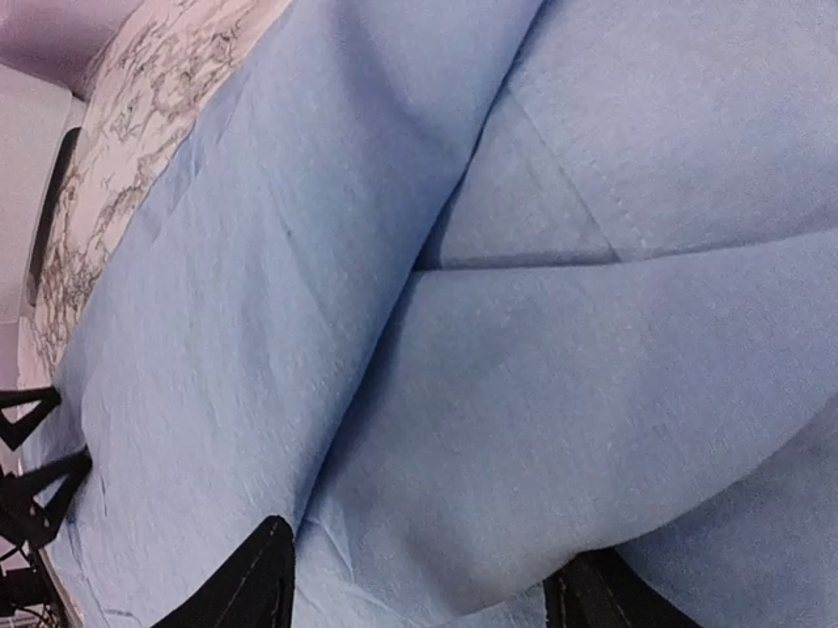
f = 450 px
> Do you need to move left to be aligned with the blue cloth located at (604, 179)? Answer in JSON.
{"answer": false}
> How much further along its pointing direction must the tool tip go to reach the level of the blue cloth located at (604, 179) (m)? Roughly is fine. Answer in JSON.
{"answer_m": 0.04}
